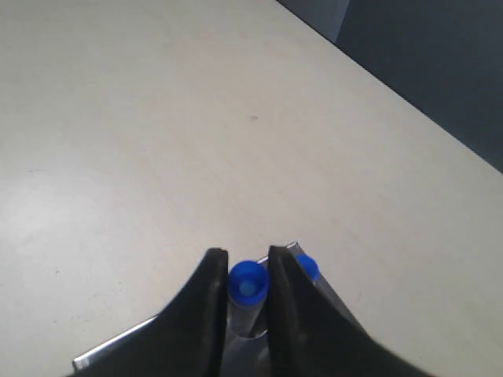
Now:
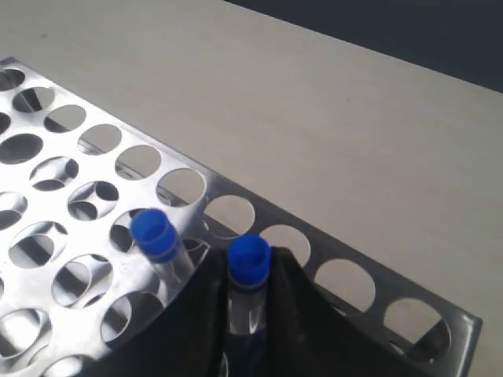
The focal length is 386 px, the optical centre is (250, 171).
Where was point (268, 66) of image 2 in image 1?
[499, 252]
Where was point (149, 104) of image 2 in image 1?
[362, 261]
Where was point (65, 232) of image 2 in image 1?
out of view
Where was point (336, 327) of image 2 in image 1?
on the gripper
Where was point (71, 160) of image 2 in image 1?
out of view
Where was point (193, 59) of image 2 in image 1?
[411, 208]
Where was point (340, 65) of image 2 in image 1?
out of view
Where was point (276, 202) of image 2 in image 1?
out of view
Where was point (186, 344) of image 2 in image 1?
on the gripper
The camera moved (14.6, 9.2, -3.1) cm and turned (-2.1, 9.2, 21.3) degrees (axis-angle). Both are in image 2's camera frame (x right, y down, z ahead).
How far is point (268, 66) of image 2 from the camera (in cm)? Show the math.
Same point in image 1: (499, 252)
Lens distortion: small
Corrected for the turn = (499, 252) rotated by (2.1, -9.2, -21.3) degrees = (428, 155)
Parallax in x = 428 − 268 = 160 px
Pixels from centre = 428 − 250 = 178 px
Depth = (focal length × move right − pixels from centre × move ahead) / parallax = (386 × 14.6 − 178 × (-3.1)) / 160 = (5635.6 − (-551.8)) / 160 = 6187.4 / 160 = 38.7 cm
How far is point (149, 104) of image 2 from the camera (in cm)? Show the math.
Same point in image 1: (362, 261)
Lens distortion: small
Corrected for the turn = (362, 261) rotated by (2.1, -9.2, -21.3) degrees = (319, 210)
Parallax in x = 319 − 149 = 170 px
Pixels from centre = 319 − 250 = 69 px
Depth = (focal length × move right − pixels from centre × move ahead) / parallax = (386 × 14.6 − 69 × (-3.1)) / 170 = (5635.6 − (-213.9)) / 170 = 5849.5 / 170 = 34.4 cm
